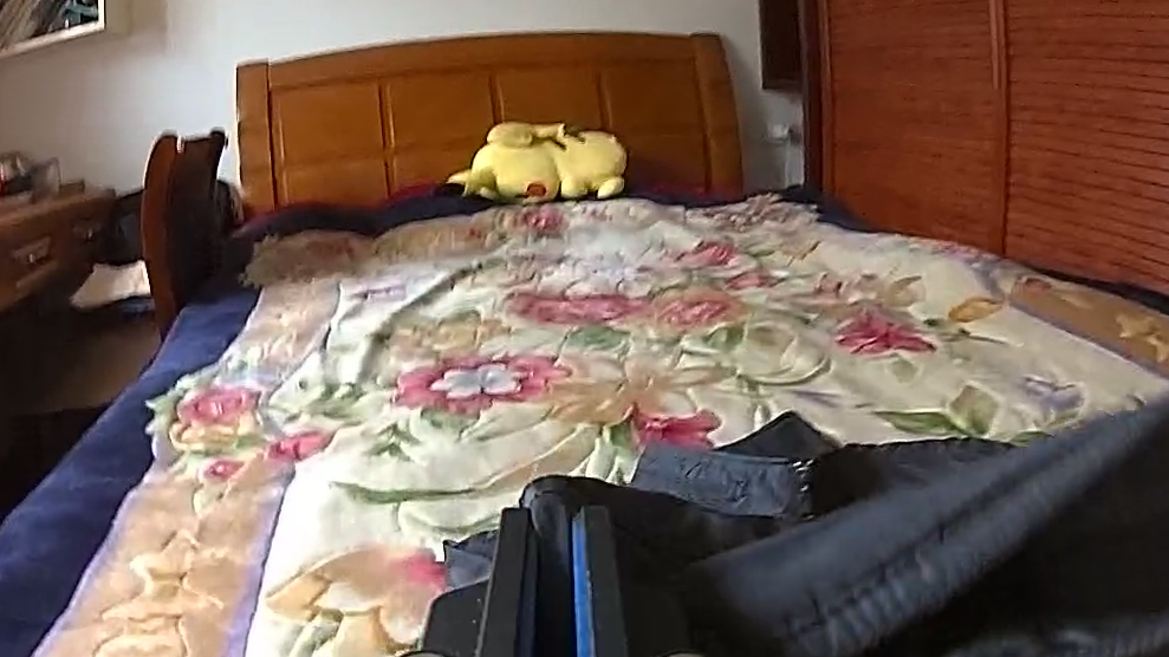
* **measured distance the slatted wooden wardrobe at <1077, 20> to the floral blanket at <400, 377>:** 1.29 metres.
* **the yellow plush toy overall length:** 0.39 metres.
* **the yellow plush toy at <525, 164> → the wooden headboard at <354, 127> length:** 0.48 metres.
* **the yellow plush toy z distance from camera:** 1.78 metres.
